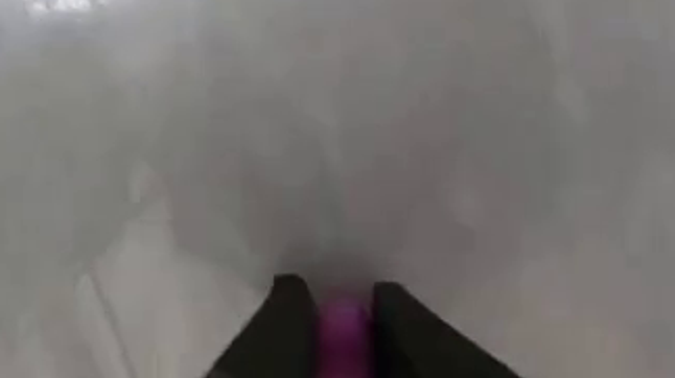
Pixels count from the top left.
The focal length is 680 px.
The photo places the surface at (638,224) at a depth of 11 centimetres.
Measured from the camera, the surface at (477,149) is 10 centimetres away.
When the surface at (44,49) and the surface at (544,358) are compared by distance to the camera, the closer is the surface at (44,49).
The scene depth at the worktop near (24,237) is 10 centimetres.
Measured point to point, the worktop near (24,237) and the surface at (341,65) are 6 centimetres apart.
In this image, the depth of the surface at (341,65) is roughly 10 centimetres.
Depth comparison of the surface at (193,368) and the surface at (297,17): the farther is the surface at (193,368).
